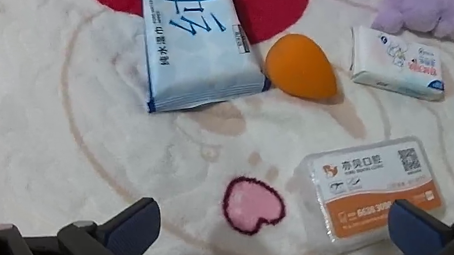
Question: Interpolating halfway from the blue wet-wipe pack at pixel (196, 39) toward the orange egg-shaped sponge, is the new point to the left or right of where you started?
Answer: right

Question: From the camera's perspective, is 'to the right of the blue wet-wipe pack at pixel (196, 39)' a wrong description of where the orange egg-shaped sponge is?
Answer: no

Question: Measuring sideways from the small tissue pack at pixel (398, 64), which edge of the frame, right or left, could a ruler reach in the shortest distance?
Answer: right

